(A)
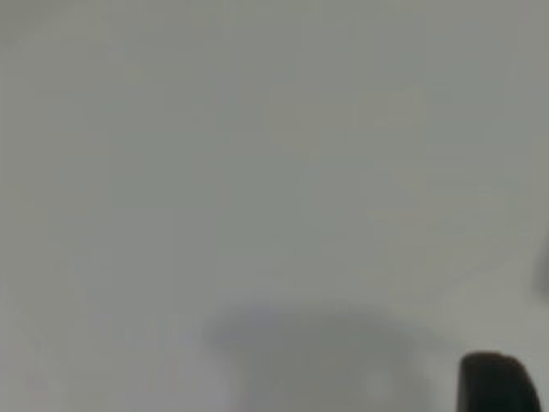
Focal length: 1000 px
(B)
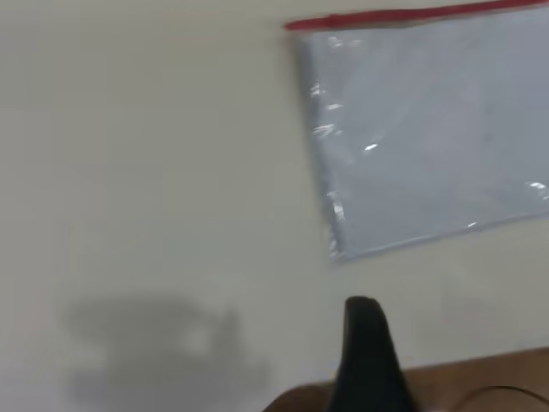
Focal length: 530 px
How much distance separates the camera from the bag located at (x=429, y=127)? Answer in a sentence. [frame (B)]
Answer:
That's 53.3 centimeters.
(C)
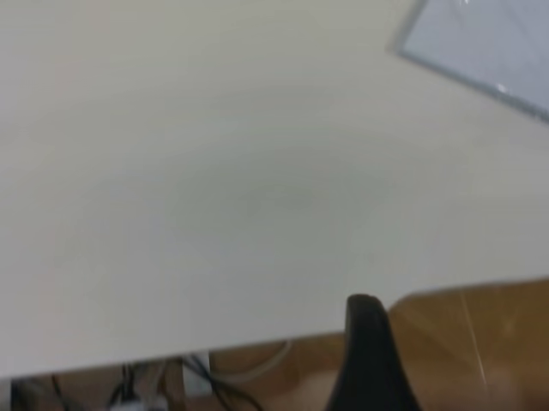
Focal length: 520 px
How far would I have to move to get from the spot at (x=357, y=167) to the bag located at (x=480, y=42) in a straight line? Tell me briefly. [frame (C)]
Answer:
Just about 18.2 centimeters.
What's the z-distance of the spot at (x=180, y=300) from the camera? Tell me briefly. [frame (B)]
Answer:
Looks like 46.2 centimeters.
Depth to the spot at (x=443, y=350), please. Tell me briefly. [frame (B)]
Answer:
49.6 centimeters.
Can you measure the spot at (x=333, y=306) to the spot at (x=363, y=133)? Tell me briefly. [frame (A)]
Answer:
Approximately 10.8 centimeters.
